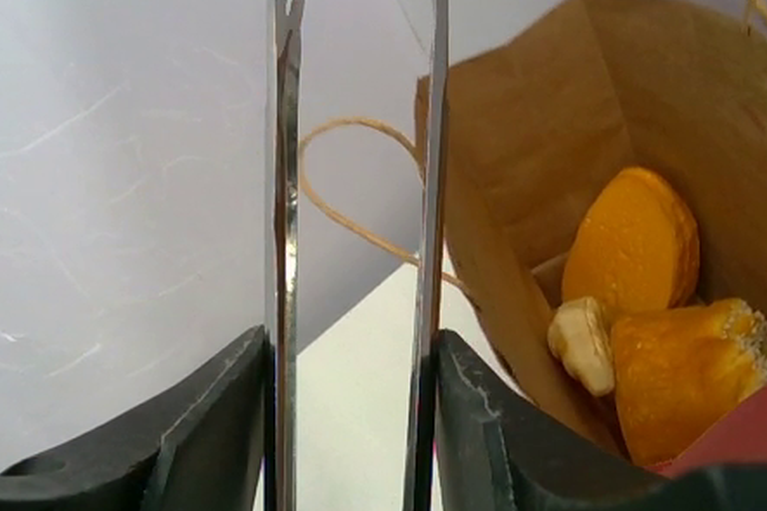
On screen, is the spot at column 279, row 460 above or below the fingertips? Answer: below
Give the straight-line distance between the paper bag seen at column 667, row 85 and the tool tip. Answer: approx. 13.9 in
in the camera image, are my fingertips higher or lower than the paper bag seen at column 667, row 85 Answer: lower
